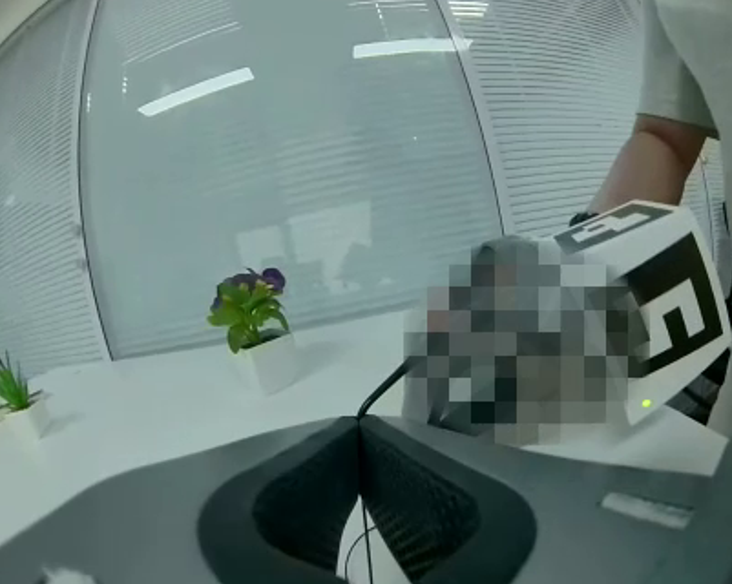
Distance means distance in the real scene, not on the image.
Prompt: Can you measure the spot at x=141, y=218 to the spot at x=300, y=407?
Response: About 64.1 cm

Prompt: As seen in the photo, which lies farther from the camera: the spot at x=340, y=378 or the spot at x=300, y=407?
Response: The spot at x=340, y=378

Prompt: Estimate the camera's range to the spot at x=141, y=218.
Response: About 56.1 cm

